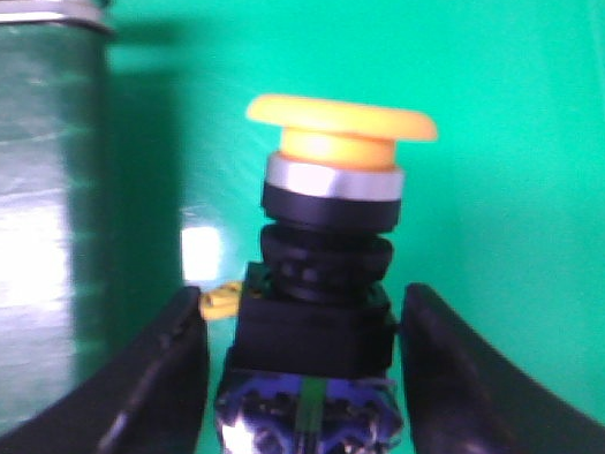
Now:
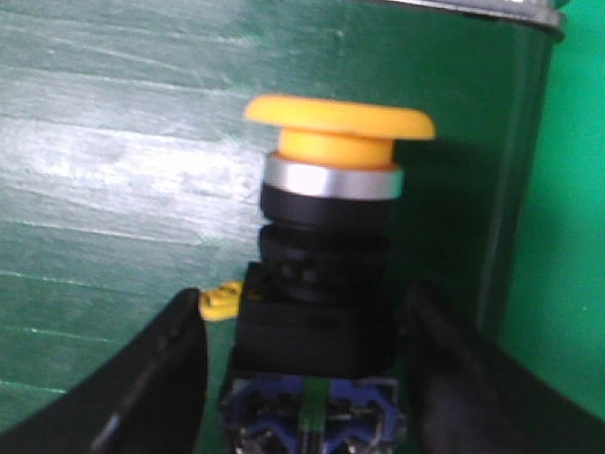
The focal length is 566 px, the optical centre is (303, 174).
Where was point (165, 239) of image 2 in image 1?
out of view
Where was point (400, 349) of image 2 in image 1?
moved
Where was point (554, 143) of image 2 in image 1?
[217, 132]
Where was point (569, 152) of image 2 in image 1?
[233, 138]
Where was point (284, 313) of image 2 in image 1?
moved
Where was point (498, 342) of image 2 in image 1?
on the gripper
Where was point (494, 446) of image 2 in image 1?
on the gripper
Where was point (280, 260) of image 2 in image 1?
moved
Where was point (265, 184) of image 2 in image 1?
moved
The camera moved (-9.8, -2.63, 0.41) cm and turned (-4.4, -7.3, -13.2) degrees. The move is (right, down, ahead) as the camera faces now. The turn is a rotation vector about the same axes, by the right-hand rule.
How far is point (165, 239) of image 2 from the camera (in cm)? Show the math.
Same point in image 1: out of view, so can't triangulate
Depth by eye ≈ 16.0 cm
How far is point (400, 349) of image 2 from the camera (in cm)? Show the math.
Same point in image 1: it moved, so can't triangulate
Depth by eye ≈ 13.0 cm
